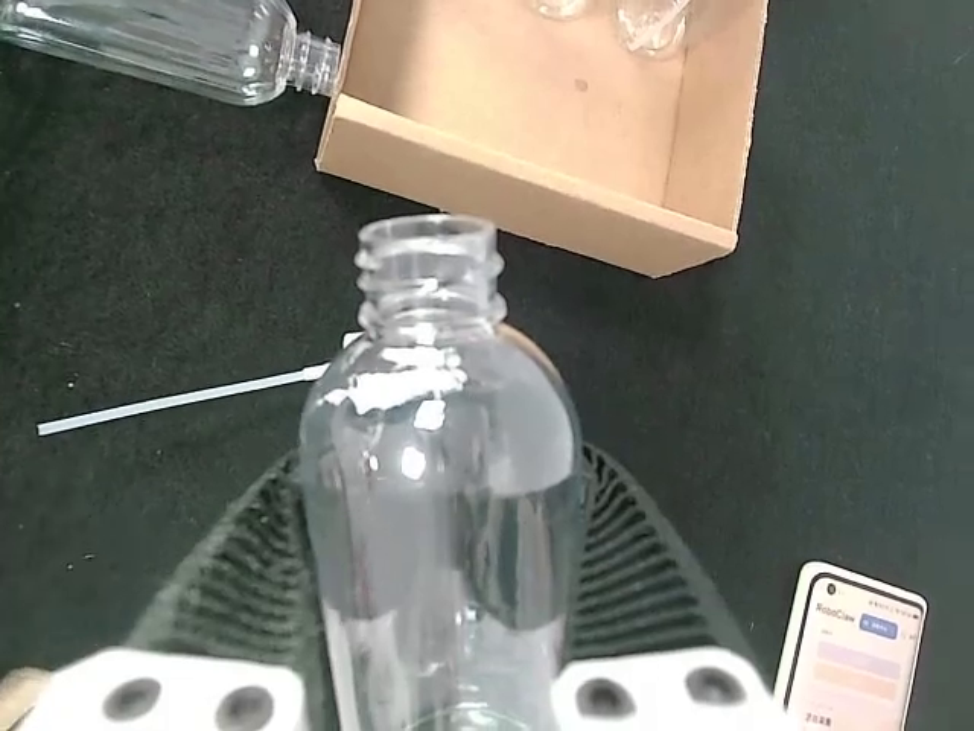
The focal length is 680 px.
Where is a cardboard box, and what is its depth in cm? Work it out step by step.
Position in the image: (518, 192)
Edge pixels: (338, 92), (750, 143)
Size in the image = √((750 - 338)² + (143 - 92)²) = 415 px
Real size ≈ 15.3 cm
Distance from the camera = focal length · real size / size in the image = 680 · 15.3 / 415 = 25.1 cm
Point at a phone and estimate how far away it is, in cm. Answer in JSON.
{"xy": [851, 648], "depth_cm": 31.3}
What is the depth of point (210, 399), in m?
0.23
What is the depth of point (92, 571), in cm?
22.0
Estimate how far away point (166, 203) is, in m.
0.23
